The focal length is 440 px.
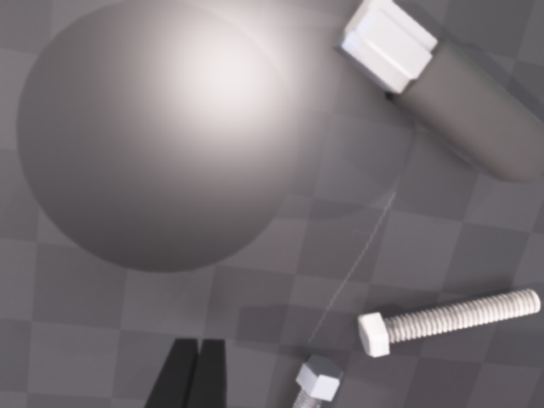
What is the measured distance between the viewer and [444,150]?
0.10 m

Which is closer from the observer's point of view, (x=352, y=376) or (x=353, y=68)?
(x=353, y=68)

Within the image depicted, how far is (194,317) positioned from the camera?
0.10 metres

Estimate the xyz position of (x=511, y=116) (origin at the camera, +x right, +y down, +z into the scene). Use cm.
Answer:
(4.7, -1.7, 8.7)

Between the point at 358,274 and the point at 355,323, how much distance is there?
1.3 centimetres

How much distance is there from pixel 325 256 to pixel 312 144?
2.7 centimetres

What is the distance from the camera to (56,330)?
0.10m

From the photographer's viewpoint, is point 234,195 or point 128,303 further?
point 128,303

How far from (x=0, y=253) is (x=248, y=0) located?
2.88 inches

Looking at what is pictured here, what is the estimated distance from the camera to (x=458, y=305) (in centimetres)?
10.9

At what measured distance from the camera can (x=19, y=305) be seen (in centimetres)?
9.8

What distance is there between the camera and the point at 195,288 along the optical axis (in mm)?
102

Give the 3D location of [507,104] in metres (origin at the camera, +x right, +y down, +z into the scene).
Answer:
(0.046, -0.019, 0.086)

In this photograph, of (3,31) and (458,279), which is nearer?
(3,31)

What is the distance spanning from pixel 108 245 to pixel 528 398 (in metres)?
0.12

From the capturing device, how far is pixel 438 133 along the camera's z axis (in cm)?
9.1

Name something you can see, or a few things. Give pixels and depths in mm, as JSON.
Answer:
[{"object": "bolt", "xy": [442, 319], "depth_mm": 106}]

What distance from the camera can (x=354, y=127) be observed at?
0.10 m
